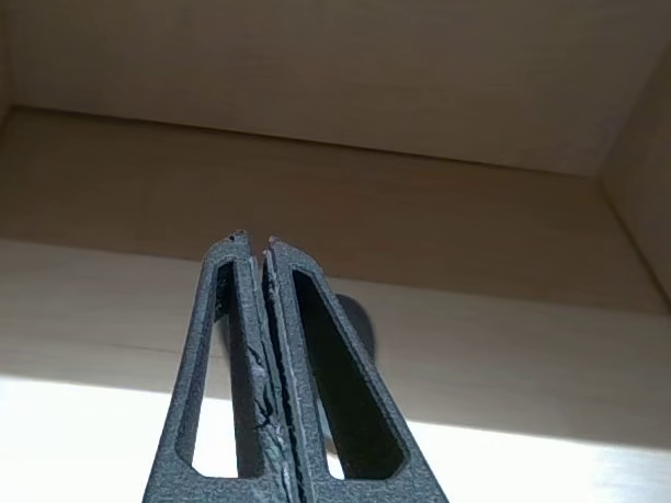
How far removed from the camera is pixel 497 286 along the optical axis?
118.8 cm

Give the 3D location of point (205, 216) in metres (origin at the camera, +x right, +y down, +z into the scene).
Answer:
(-0.221, -0.059, 1.169)

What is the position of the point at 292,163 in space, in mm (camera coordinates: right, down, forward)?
(-87, -164, 1339)

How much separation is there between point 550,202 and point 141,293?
0.802 meters

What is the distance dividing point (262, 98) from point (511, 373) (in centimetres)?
66.7

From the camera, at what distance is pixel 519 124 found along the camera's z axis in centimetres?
141.6

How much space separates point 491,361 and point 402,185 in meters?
0.418

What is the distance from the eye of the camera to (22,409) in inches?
31.95

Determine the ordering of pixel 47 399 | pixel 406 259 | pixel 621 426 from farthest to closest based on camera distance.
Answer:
pixel 406 259 → pixel 621 426 → pixel 47 399

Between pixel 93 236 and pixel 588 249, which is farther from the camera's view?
pixel 588 249

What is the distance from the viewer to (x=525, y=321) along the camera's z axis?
113.7cm

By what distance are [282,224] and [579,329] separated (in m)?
0.484

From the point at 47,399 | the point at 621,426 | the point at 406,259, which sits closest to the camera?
the point at 47,399

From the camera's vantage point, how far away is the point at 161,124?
1.351 metres

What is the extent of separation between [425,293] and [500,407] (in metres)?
0.221

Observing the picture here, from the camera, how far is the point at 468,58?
1.327m

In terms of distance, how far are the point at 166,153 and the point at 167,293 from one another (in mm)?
360

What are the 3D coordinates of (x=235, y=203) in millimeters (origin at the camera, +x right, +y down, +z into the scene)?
(-177, -83, 1212)

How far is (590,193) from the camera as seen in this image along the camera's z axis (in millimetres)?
1460

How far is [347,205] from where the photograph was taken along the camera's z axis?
1272mm

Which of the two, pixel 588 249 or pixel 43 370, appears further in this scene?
pixel 588 249

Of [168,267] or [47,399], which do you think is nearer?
[47,399]

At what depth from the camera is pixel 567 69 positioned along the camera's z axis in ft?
4.451
